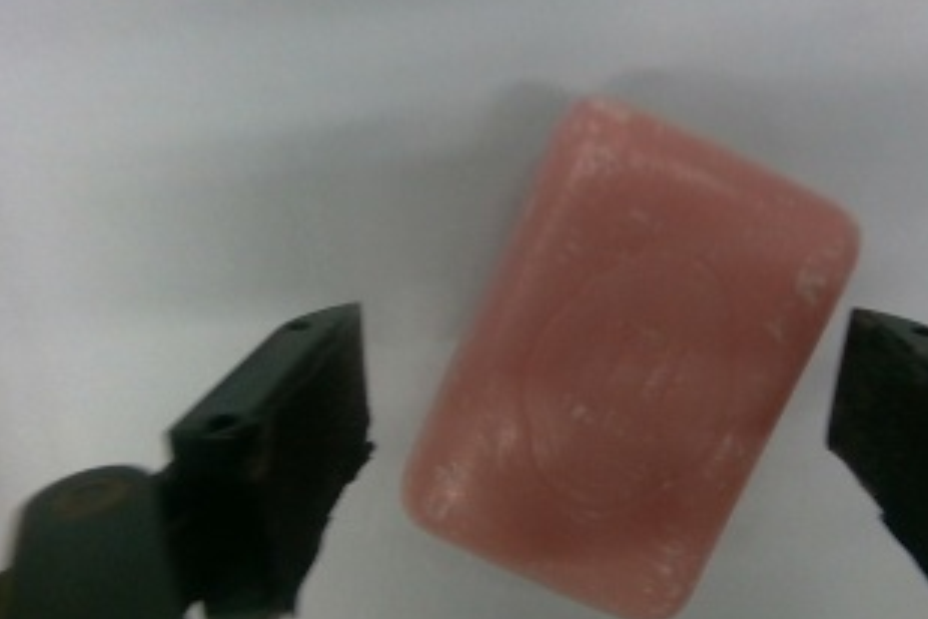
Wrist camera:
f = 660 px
**Estimate the pink soap bar's real width, not how big it looks in the image.
A. 25 millimetres
B. 50 millimetres**
B. 50 millimetres

**distance from camera to the pink soap bar?
A. 101 millimetres
B. 145 millimetres
C. 209 millimetres**
A. 101 millimetres

**What is the true length of the pink soap bar, not its size in pixels?
A. 34 millimetres
B. 74 millimetres**
B. 74 millimetres

